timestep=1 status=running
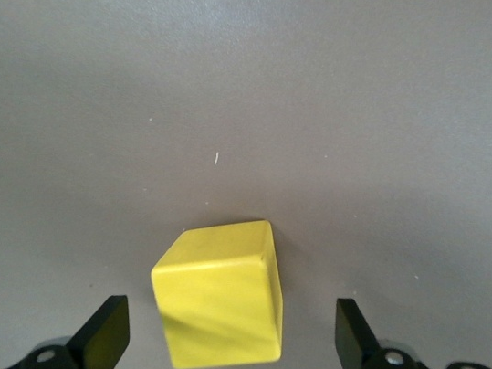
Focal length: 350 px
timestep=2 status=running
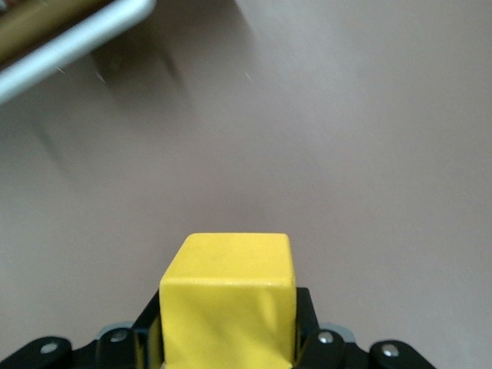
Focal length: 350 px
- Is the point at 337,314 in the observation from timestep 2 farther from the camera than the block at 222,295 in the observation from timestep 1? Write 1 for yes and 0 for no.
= 1
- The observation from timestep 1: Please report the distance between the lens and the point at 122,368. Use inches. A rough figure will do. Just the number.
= 9
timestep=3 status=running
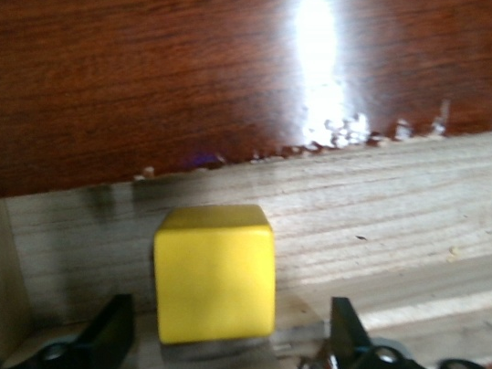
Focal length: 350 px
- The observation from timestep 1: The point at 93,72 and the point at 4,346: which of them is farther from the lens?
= point at 4,346
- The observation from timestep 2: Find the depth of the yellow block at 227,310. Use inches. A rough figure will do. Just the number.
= 5
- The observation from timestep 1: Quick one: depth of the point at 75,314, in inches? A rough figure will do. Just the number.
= 9
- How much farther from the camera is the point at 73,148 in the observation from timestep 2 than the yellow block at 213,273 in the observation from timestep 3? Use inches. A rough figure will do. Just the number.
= 10
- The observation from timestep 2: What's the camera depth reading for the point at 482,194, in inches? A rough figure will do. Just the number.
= 15
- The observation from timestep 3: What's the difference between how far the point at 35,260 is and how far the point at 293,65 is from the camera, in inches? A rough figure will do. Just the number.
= 3
